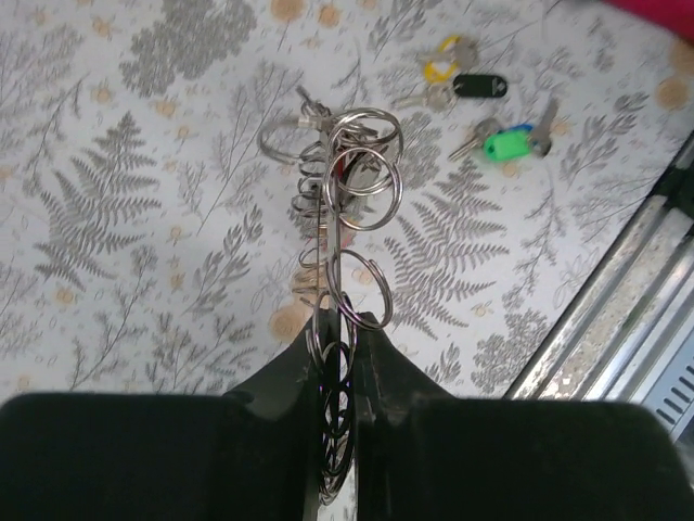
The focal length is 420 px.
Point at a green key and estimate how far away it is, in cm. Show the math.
Pixel: (510, 145)
Opposite edges: (483, 151), (528, 141)
Span in pixels = √((528 - 483)² + (151 - 141)²) = 46 px
Actual span ≈ 3.9 cm
Depth = focal length · actual span / span in pixels = 420 · 3.9 / 46 = 35.6 cm
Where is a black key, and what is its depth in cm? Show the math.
Pixel: (468, 86)
Opposite edges: (453, 85), (506, 85)
Span in pixels = 506 - 453 = 53 px
Actual span ≈ 4.6 cm
Depth = focal length · actual span / span in pixels = 420 · 4.6 / 53 = 36.5 cm
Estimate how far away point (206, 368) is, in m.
0.349
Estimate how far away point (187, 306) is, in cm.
35.3
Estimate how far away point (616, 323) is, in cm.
35.2
